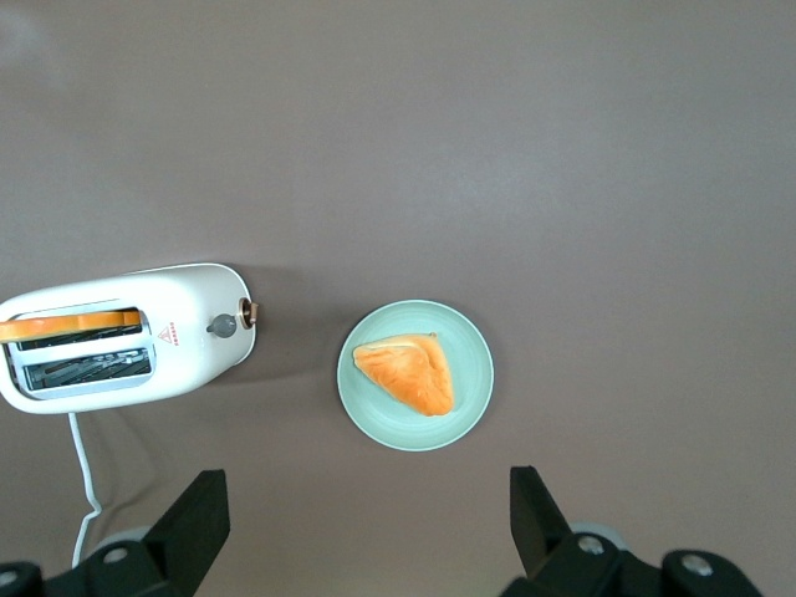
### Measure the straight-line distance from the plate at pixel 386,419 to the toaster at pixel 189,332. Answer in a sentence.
In the real scene, the plate at pixel 386,419 and the toaster at pixel 189,332 are separated by 0.279 metres, point to point.

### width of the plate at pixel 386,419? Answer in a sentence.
From the image, the width of the plate at pixel 386,419 is estimated at 0.201 metres.

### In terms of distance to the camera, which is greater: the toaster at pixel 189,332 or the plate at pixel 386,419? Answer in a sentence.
Of the toaster at pixel 189,332 and the plate at pixel 386,419, the camera is farther from the plate.

